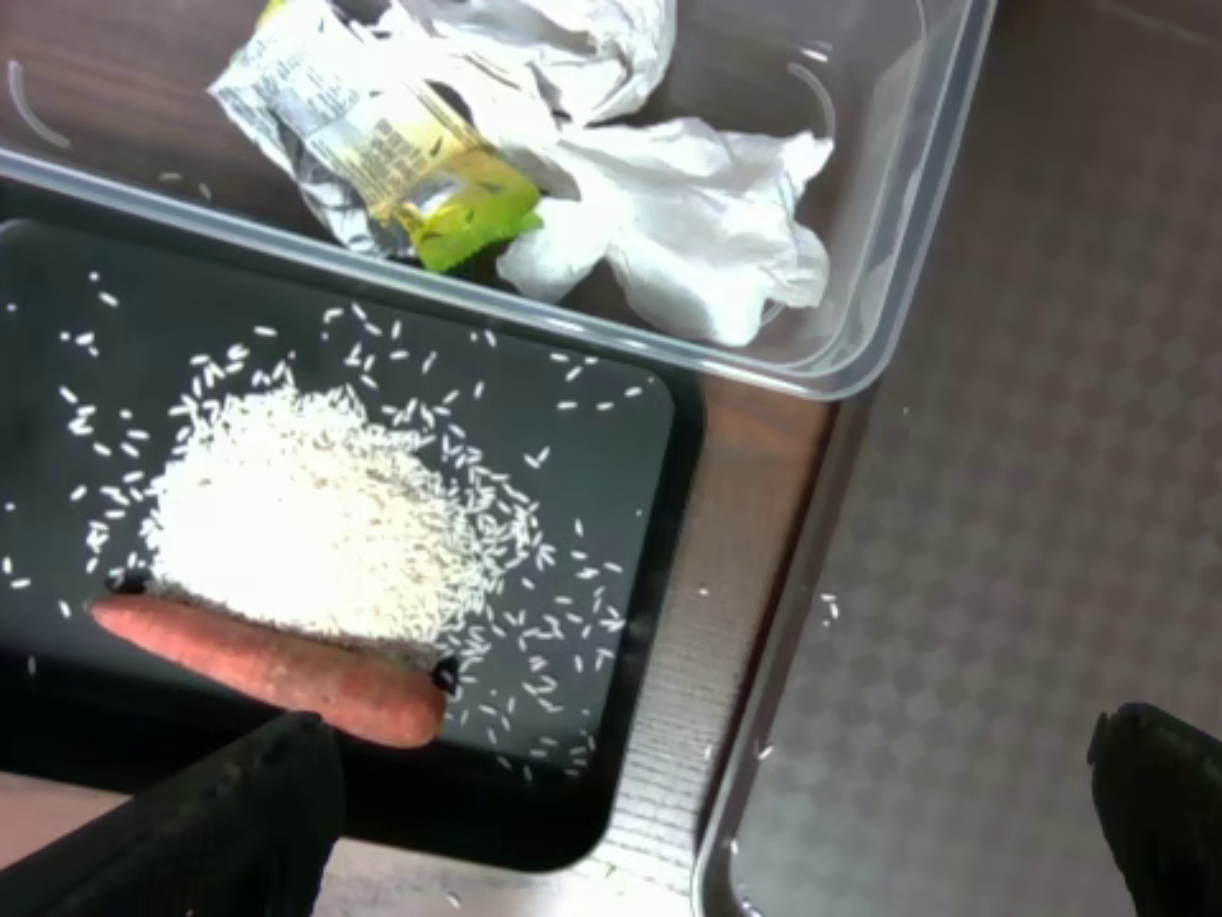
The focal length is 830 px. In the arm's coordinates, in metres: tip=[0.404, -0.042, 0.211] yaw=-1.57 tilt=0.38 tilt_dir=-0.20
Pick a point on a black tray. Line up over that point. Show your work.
Black tray: at (29, 699)
Spot straight below the gripper: (662, 502)
Error right in the picture ≈ -0.235 m
Error up in the picture ≈ -0.075 m
Picture right, in the arm's axes = (cos(yaw), sin(yaw)) = (cos(-1.57), sin(-1.57)) = (0.001, -1.000)
Picture up, in the arm's axes = (-sin(yaw), cos(yaw)) = (1.000, 0.001)
Move = error right × picture right + error up × picture up = -0.235 × (0.001, -1.000) + (-0.075) × (1.000, 0.001) = (-0.075, 0.235) m
New position = tip + move = (0.404, -0.042) + (-0.075, 0.235) = (0.329, 0.193) m
Distance to move = √((-0.075)² + 0.235²) = 0.247 m
Lined up already (within 0.02 m)? 0.247 ≥ 0.02, so no
